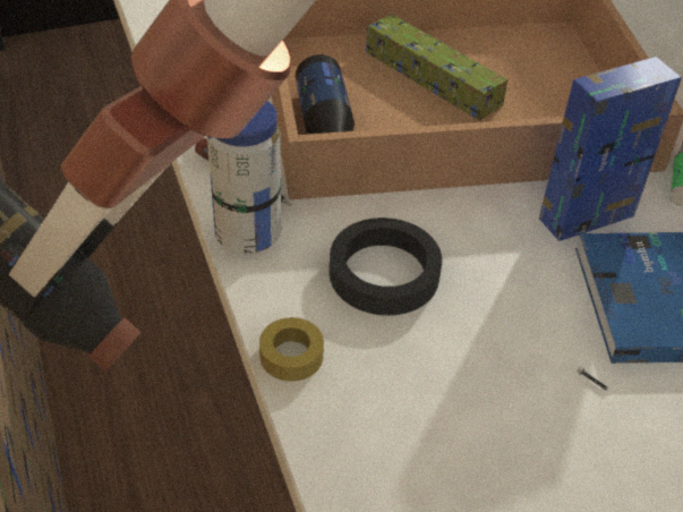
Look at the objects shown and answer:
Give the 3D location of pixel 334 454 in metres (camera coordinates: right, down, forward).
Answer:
(-0.006, 0.159, 0.777)

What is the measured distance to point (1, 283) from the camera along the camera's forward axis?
522 millimetres

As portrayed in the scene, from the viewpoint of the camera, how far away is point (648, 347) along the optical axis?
2.762 feet

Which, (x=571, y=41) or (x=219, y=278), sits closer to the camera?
(x=219, y=278)

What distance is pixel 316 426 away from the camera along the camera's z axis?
795 mm

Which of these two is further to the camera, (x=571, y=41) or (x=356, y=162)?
(x=571, y=41)

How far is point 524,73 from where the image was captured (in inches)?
45.40

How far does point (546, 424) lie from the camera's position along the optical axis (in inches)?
31.74

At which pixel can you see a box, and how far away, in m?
[436, 67], 1.093 m

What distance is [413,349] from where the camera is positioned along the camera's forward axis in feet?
2.81

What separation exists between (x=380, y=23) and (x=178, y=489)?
2.664ft

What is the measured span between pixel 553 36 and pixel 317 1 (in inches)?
11.66

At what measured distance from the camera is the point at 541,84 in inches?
44.81

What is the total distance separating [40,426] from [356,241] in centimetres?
63.5

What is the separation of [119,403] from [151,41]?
4.190ft

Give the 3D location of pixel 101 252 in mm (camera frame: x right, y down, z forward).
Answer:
(-473, -8, 1898)

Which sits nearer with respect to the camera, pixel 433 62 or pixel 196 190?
pixel 196 190

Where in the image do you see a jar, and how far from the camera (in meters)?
(247, 184), 0.862 meters

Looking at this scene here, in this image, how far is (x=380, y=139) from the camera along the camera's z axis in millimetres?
949
